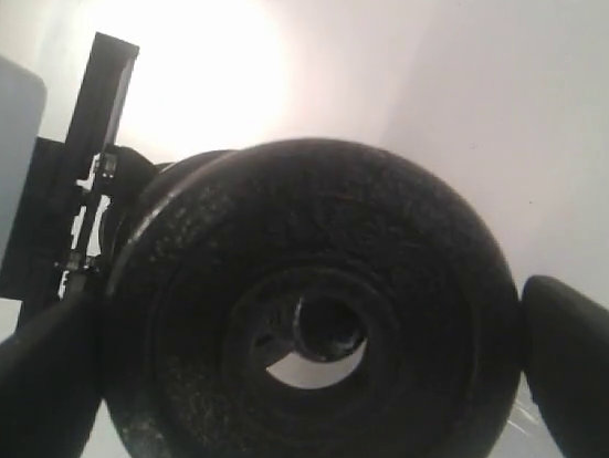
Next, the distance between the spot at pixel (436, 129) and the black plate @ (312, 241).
20.1 cm
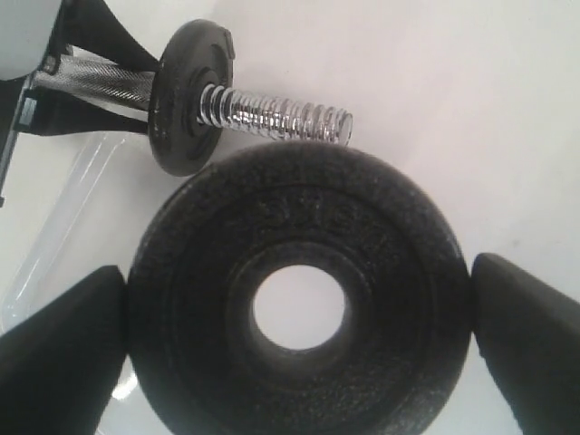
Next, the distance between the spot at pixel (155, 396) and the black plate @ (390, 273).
5.7 cm
